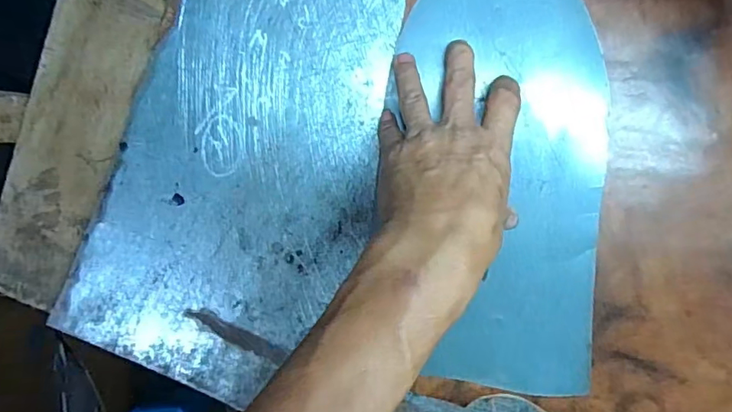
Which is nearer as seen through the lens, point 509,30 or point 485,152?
point 485,152

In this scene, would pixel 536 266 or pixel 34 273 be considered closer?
pixel 536 266

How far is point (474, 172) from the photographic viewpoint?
0.275 m

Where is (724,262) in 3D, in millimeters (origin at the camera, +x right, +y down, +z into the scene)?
(242, 38, 351)

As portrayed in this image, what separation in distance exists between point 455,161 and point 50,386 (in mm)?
1226

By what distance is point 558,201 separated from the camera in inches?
14.11

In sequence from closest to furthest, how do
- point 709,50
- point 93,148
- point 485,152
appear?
point 485,152, point 709,50, point 93,148

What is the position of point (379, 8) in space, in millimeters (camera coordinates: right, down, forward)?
(9, -140, 353)

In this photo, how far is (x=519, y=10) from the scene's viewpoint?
0.342m

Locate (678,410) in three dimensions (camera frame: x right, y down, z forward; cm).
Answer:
(22.0, 14.3, 36.8)

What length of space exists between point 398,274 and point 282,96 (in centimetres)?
18.8

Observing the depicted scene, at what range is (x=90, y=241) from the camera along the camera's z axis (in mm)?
390

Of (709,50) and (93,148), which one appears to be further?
(93,148)

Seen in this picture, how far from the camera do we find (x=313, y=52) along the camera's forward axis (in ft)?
1.187

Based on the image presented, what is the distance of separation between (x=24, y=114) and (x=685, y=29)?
48.4 cm

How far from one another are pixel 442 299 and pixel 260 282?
19.2 cm

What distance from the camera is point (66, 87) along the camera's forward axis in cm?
38.0

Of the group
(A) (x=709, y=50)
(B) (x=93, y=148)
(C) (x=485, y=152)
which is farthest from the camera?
(B) (x=93, y=148)

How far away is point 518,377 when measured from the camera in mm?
377

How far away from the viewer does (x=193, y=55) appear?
0.366 m

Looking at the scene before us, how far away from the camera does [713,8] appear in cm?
33.1

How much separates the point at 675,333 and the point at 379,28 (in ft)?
0.975

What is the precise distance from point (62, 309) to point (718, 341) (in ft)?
1.600
